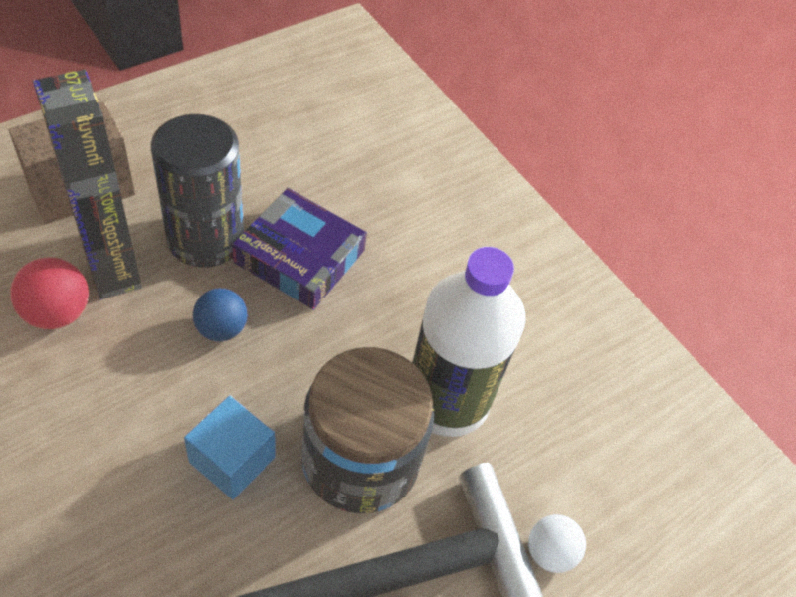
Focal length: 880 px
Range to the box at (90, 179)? 613 millimeters
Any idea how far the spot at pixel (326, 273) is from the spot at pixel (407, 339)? 87 millimeters
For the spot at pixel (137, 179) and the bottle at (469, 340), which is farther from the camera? The spot at pixel (137, 179)
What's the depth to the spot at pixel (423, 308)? 754 millimeters
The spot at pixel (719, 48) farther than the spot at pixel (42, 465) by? 1493 millimeters
